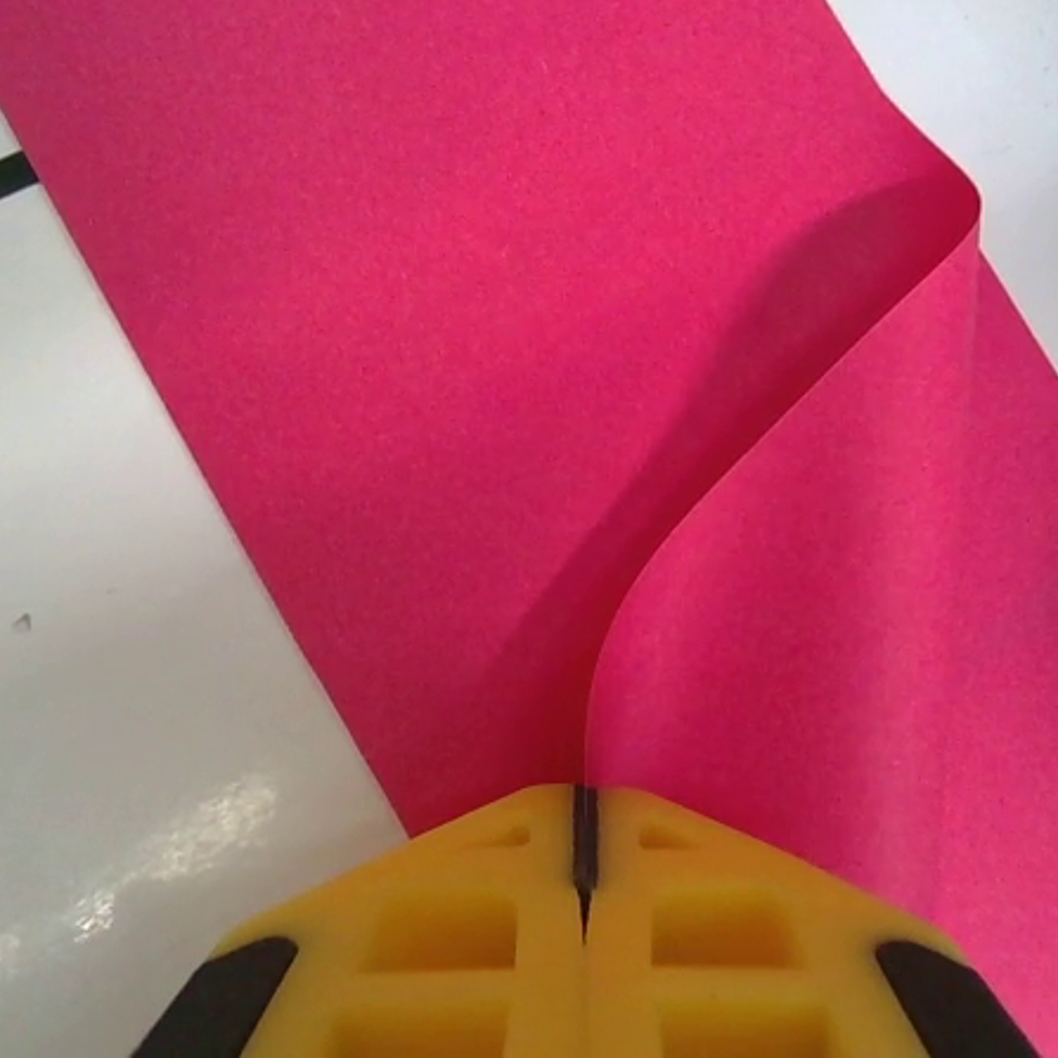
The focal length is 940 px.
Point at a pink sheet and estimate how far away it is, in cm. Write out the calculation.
Location: (633, 431)
Opposite edges: (312, 664), (998, 285)
Size in the image = sqrt((998 - 312)^2 + (664 - 285)^2) = 784 px
Physical size: about 9.4 cm
Distance from the camera = focal length * physical size / size in the image = 940 * 9.4 / 784 = 11.3 cm
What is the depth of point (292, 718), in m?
0.095
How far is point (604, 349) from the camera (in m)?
0.107
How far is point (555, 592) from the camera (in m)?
0.101
